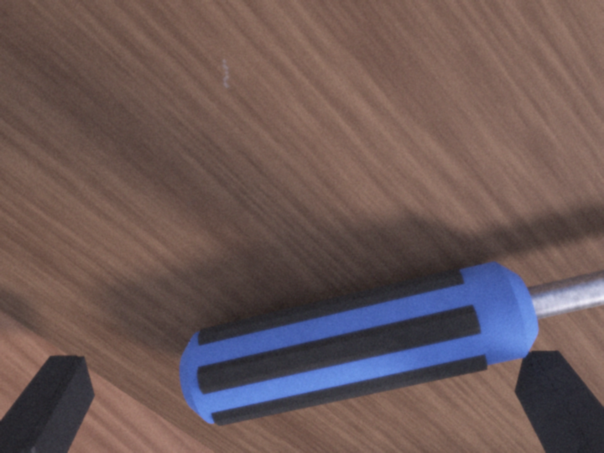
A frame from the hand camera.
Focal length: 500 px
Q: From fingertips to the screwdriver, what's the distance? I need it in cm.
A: Roughly 1.9 cm.
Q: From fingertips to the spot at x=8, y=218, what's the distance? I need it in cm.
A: Roughly 6.2 cm.
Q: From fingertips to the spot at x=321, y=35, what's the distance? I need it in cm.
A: Roughly 6.1 cm.
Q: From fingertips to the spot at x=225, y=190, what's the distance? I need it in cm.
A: Roughly 3.8 cm.
